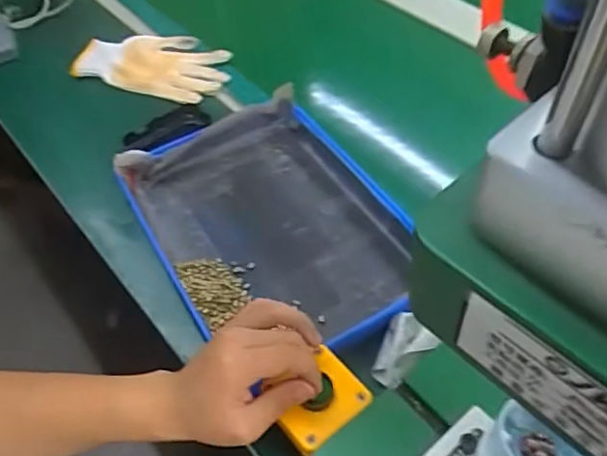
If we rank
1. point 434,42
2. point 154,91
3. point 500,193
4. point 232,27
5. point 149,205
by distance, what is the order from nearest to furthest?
point 500,193 → point 149,205 → point 154,91 → point 434,42 → point 232,27

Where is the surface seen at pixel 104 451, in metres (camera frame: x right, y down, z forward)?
(-0.424, 0.475, 1.218)

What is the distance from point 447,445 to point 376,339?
0.148 meters

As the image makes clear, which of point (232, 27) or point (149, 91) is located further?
point (232, 27)

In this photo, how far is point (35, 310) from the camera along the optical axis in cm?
148.2

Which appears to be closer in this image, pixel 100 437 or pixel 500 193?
pixel 500 193

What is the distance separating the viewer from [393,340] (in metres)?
0.532

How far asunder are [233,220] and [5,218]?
1.393m

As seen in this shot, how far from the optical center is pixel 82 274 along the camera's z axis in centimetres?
152.0

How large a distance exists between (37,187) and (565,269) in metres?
1.774

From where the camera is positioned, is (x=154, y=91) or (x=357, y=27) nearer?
(x=154, y=91)

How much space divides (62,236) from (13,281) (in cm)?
23.3

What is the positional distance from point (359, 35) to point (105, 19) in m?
0.870

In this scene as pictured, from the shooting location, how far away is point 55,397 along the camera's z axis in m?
0.473

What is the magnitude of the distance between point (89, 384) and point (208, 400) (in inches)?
4.98

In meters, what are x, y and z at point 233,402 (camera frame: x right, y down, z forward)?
(-0.051, 0.126, 0.420)

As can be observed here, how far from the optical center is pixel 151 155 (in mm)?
662

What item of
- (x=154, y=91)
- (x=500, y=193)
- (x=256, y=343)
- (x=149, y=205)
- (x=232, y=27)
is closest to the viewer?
(x=500, y=193)

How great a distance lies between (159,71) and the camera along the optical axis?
80.9cm

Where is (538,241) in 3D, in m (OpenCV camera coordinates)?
(0.064, 0.004, 0.163)

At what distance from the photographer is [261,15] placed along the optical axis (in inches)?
66.03

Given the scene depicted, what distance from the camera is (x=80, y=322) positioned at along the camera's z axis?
1441 millimetres

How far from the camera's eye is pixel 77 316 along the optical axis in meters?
1.450
